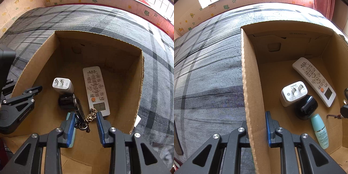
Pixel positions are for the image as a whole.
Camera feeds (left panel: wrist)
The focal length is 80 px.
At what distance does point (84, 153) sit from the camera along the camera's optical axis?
0.161 meters

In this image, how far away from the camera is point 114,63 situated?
0.207m

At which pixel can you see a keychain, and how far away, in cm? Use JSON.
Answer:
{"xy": [91, 116], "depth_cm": 13.6}

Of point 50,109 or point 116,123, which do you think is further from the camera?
point 50,109

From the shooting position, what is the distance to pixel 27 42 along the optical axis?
340 millimetres

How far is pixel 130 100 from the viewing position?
131mm

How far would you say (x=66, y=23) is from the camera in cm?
38.4

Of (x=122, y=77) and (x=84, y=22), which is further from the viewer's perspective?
(x=84, y=22)

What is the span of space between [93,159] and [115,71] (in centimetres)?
25.7

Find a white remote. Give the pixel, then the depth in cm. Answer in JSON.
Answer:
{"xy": [96, 88], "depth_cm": 20.1}

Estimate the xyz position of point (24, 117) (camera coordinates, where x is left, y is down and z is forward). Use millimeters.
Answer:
(98, 45, 95)

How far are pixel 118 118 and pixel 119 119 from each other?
13 mm

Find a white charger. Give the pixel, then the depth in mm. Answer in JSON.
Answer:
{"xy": [62, 85], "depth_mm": 177}

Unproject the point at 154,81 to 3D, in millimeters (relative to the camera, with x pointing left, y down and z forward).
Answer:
(-245, -27, 228)

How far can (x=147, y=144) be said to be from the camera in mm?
45

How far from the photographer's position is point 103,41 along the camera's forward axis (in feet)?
0.516

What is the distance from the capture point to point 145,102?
0.203 m

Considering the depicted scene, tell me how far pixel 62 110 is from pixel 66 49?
17.7cm

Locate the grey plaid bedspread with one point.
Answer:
(160, 80)

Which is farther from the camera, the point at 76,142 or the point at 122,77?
the point at 122,77

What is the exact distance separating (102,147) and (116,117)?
0.290 ft
